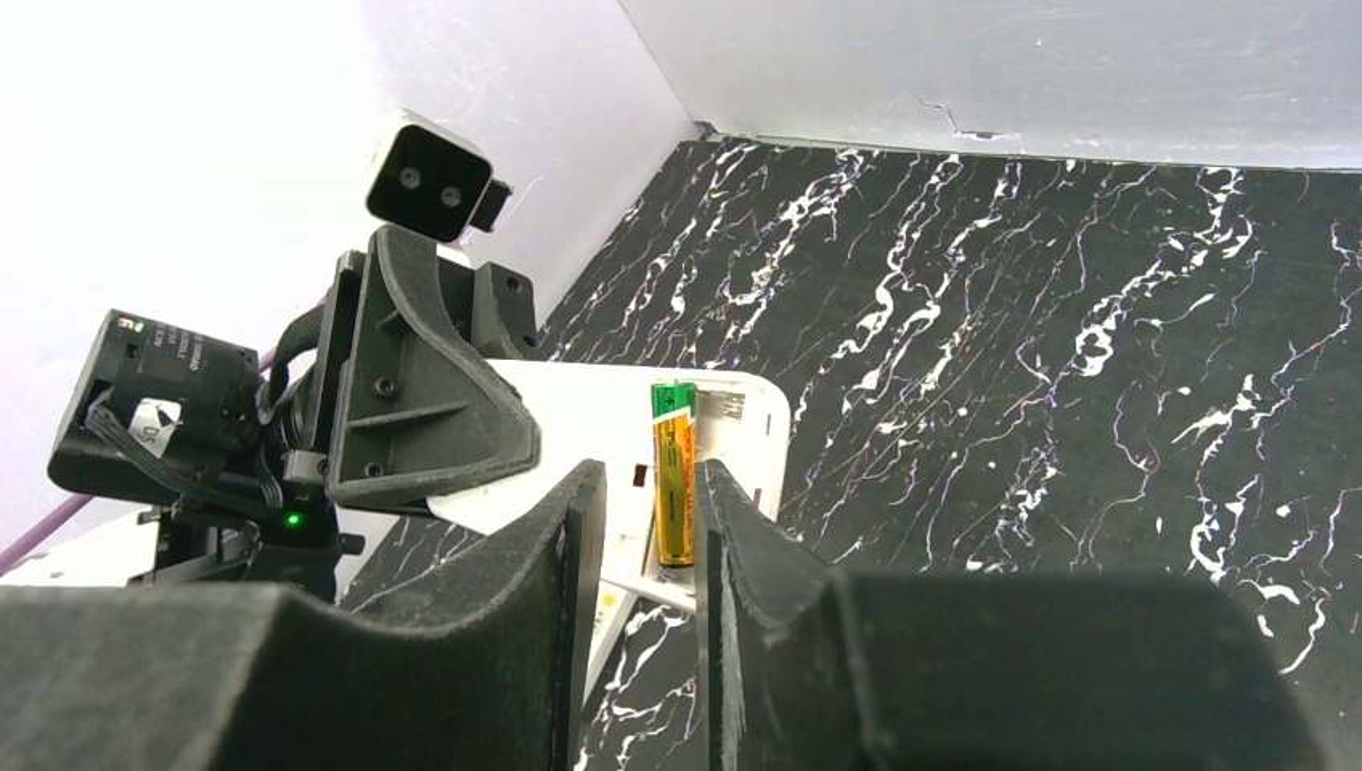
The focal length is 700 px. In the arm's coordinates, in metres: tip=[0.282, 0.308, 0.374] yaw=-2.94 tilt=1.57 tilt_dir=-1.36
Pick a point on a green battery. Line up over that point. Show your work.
Green battery: pixel (673, 394)
Where the gripper would land: (663, 490)
Error right in the picture ≈ 0.009 m
Error up in the picture ≈ 0.017 m
Picture right, in the arm's axes = (cos(yaw), sin(yaw)) = (cos(-2.94), sin(-2.94)) = (-0.980, -0.200)
Picture up, in the arm's axes = (-sin(yaw), cos(yaw)) = (0.200, -0.980)
Move = error right × picture right + error up × picture up = 0.009 × (-0.980, -0.200) + 0.017 × (0.200, -0.980) = (-0.005, -0.018) m
Goal = tip + move = (0.282, 0.308) + (-0.005, -0.018) = (0.277, 0.290) m
Length of the move = √((-0.005)² + (-0.018)²) = 0.019 m
Lined up to begin with (within 0.02 m)? 0.019 < 0.02, so yes
